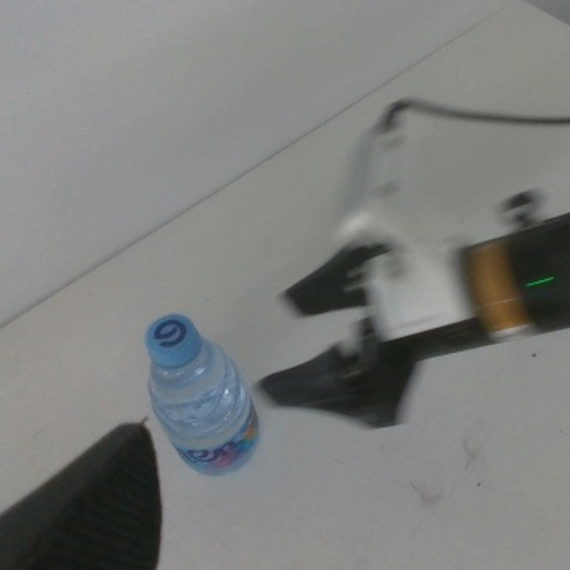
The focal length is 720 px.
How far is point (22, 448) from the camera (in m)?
0.588
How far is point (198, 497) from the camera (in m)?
0.554
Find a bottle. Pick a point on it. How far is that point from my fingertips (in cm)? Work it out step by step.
Where the fingertips would meet: pixel (383, 460), depth ≈ 11.9 cm
Bottle: pixel (203, 406), depth ≈ 47.5 cm
Forward = object depth − fingertip depth = 47.5 − 11.9 = 35.6 cm
Right of the fingertips ≈ -10.8 cm
Down from the fingertips ≈ 4.9 cm
Total distance = √(forward² + right² + down²) = √(35.6² + (-10.8)² + 4.9²) = 37.5 cm
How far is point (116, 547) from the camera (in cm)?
9.9
